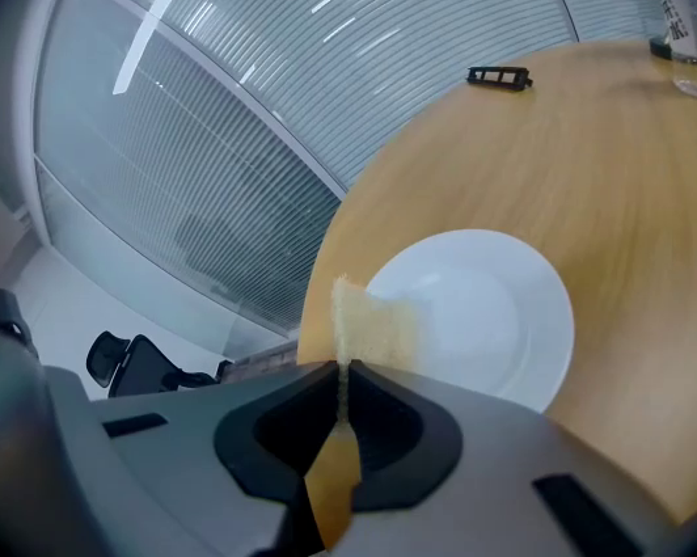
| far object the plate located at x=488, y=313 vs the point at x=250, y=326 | the point at x=250, y=326 |
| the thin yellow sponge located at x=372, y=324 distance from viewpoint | 5.0 in |
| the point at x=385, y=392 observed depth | 3.0 in |
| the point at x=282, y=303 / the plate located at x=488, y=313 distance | 46.9 in |
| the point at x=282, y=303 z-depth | 46.6 in |
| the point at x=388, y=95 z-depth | 16.6 in |
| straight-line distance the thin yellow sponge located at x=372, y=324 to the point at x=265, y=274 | 38.3 in |
